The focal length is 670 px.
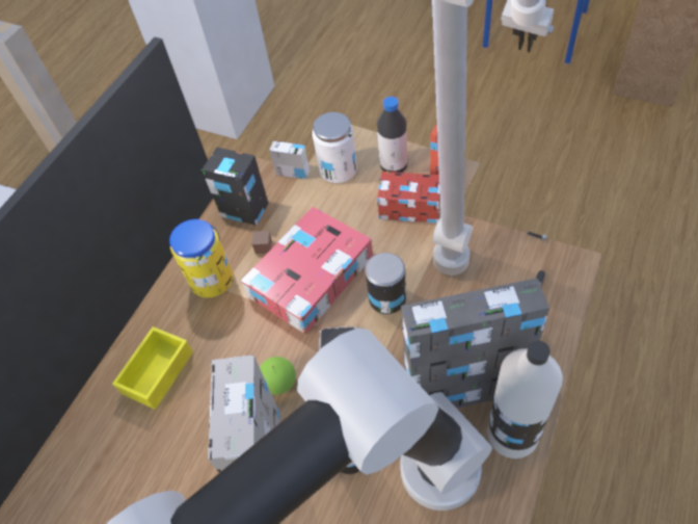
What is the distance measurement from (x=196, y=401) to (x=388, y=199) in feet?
1.778

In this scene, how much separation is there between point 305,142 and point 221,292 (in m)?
1.591

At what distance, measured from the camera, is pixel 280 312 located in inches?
50.91

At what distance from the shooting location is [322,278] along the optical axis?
129.1 cm

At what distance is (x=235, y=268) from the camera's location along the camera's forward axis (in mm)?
1399

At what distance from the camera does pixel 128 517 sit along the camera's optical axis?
65.6cm

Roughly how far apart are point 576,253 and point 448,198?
36.7 cm

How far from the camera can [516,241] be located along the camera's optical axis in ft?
4.510

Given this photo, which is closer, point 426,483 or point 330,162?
point 426,483

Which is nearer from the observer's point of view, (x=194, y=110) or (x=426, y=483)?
(x=426, y=483)

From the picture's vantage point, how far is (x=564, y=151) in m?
2.692

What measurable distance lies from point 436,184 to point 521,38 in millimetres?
326

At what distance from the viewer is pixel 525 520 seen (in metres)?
1.068

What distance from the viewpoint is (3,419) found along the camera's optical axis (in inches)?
50.86

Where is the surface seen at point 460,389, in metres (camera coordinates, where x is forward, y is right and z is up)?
(1.119, 0.186, -0.213)

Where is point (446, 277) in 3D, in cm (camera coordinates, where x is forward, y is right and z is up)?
(134.1, 19.4, -3.0)

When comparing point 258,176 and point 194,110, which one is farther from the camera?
point 194,110
